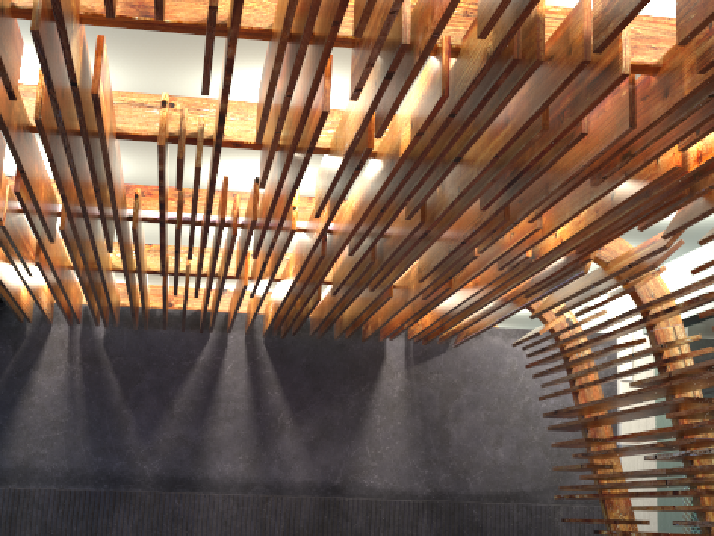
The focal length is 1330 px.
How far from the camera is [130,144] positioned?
7441 millimetres

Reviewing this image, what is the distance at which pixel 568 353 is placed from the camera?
27.9 feet

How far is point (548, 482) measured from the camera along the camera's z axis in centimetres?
1050

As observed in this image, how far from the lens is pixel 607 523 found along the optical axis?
27.1ft

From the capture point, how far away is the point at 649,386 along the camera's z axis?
23.4 feet

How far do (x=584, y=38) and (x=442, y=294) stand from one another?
4319 millimetres

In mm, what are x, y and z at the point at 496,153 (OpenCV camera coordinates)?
(520, -424, 4895)

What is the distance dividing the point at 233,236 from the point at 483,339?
4377 mm

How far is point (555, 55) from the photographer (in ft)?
13.6

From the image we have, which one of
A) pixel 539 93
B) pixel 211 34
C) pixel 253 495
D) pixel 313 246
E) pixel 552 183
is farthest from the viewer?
pixel 253 495

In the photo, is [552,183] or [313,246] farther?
[313,246]

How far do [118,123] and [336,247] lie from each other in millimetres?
1741

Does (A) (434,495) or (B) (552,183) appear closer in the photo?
(B) (552,183)

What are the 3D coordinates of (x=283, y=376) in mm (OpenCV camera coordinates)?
(-557, 818, 10359)

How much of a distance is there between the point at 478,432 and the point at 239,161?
3741 millimetres

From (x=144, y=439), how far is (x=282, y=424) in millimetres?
1026

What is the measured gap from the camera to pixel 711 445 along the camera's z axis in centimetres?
688

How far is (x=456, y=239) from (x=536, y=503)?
4.38 metres

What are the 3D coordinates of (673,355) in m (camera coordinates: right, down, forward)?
(1.76, 0.48, 7.36)

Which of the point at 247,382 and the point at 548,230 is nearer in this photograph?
the point at 548,230

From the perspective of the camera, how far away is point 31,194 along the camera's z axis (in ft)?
19.1

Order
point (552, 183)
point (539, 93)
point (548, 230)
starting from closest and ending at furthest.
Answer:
1. point (539, 93)
2. point (552, 183)
3. point (548, 230)

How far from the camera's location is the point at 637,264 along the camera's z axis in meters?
6.61
